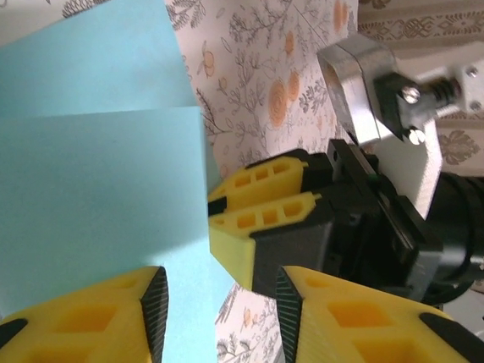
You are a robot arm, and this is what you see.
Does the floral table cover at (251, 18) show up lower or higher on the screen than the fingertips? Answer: The floral table cover at (251, 18) is higher in the shot.
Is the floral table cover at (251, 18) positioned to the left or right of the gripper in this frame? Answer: Right, no doubt.
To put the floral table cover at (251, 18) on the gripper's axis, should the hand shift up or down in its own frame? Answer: It's up.
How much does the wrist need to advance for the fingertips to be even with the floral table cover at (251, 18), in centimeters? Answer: About 17.4 centimeters, forward only.
